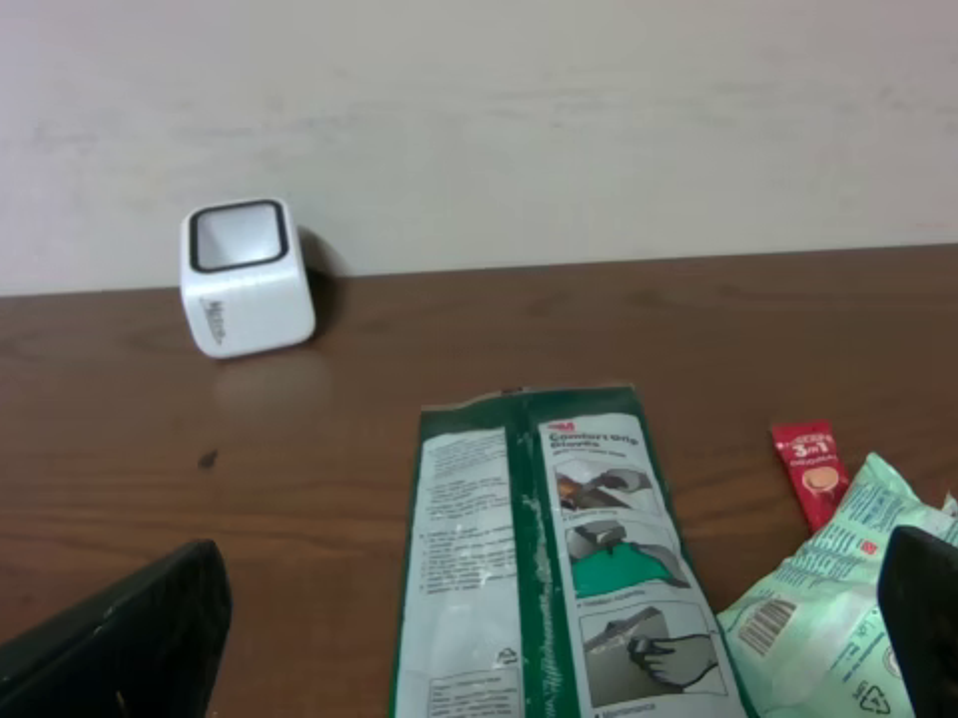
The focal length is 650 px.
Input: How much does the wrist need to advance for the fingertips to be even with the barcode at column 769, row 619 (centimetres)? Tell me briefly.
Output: It's 12.1 cm.
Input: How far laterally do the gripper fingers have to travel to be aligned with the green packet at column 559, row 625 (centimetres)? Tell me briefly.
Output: My estimate is 0.6 cm right.
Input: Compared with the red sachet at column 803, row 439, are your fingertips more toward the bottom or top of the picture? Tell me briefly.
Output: The fingertips are nearer the bottom of the picture than the red sachet at column 803, row 439.
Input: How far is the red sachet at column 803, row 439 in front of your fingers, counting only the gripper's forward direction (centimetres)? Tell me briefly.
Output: The red sachet at column 803, row 439: 24.0 cm.
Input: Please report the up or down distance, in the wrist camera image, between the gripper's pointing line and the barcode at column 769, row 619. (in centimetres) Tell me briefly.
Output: Moving 13.3 cm down aligns it.
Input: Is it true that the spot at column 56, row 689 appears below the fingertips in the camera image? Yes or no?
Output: Yes.
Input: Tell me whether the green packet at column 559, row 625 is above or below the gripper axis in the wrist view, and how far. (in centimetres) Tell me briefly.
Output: Looks like 13.4 cm down.
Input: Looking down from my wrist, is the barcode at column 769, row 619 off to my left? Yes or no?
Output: no
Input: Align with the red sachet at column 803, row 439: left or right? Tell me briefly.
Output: Should be right.
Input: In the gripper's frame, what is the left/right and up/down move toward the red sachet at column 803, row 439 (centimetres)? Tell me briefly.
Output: Move 14.4 cm right and 12.2 cm down.
